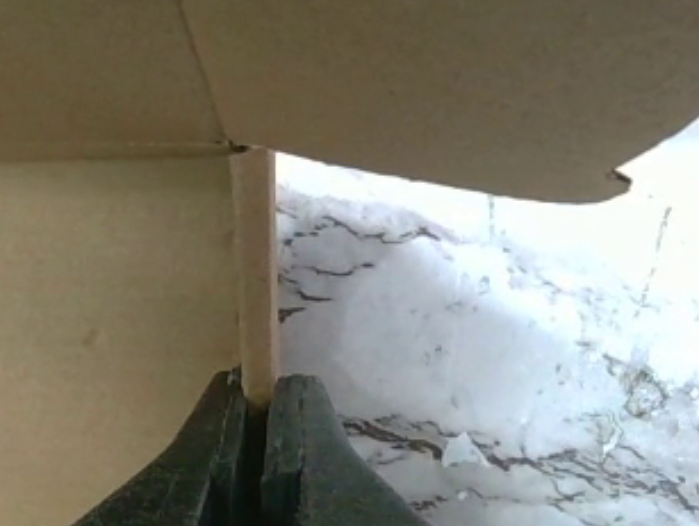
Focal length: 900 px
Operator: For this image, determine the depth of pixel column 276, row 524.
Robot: 86 millimetres, roughly.
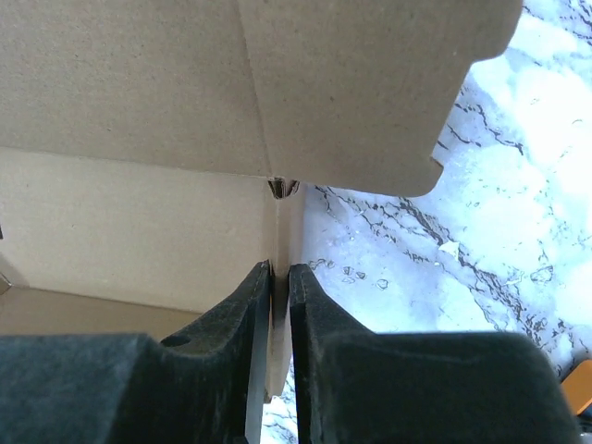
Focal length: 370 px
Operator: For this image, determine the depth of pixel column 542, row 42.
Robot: 132 millimetres, roughly.
